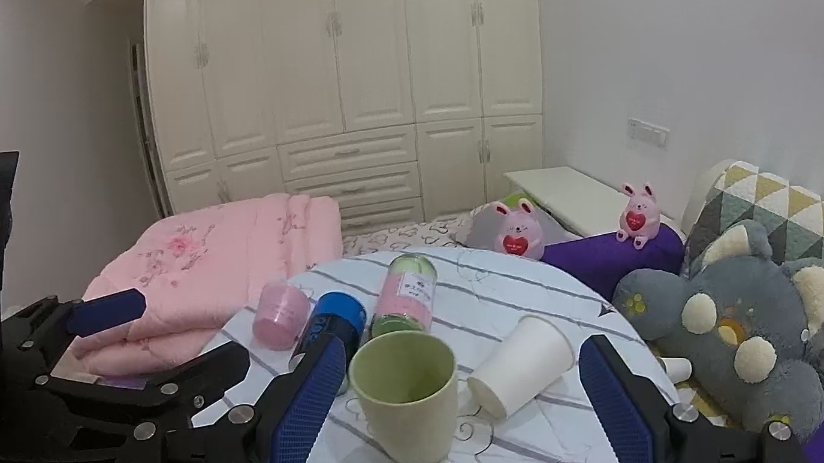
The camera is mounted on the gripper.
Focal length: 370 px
Prompt: Which direction must the grey plush toy be moved, horizontally, to be centred in the photograph?
a) right
b) left
Response: b

Prompt: To reach the grey plush toy, does the grey plush pillow at (x=482, y=235) need to go left or right, judging by the image?
a) left
b) right
Response: b

Prompt: To put the green cup at (x=405, y=372) at the grey plush pillow at (x=482, y=235), which way in the frame must it move? Choose up or down.
a) down
b) up
Response: b

Prompt: The white switch plate at (x=645, y=132) is the target. Which way does the grey plush pillow at (x=482, y=235) have to move in the image to reach it, right or left?
a) right
b) left
Response: a

Prompt: Someone wants to drag the grey plush toy to the white paper cup at (x=534, y=353). Do they drag it right or left in the picture?
a) right
b) left
Response: b

Prompt: Is the green cup at (x=405, y=372) positioned on the right or on the left of the grey plush toy, as seen in the image?
a) right
b) left
Response: b

